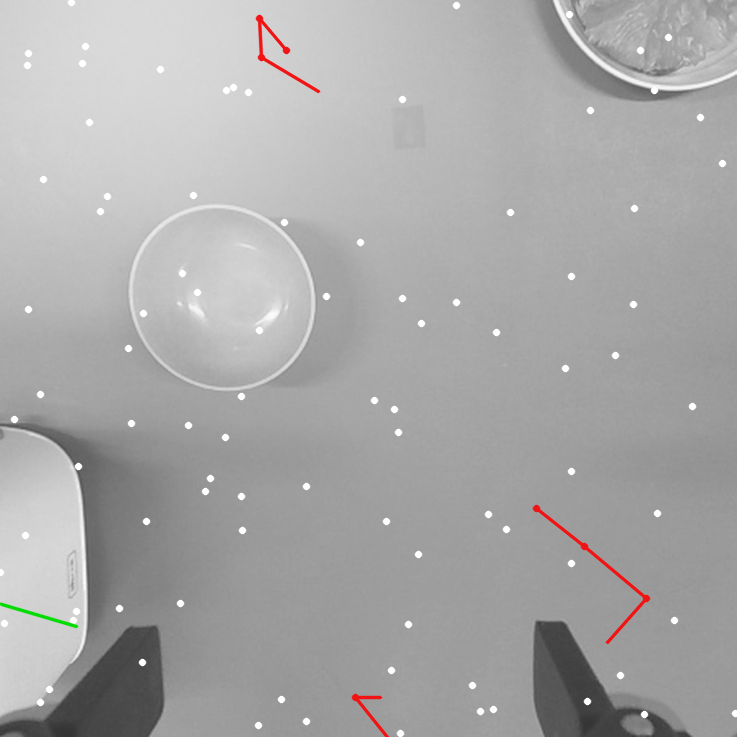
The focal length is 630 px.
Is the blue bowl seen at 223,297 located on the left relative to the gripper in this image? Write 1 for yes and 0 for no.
1

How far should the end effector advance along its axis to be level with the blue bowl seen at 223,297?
34.1 centimetres

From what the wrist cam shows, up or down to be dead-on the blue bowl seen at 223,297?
up

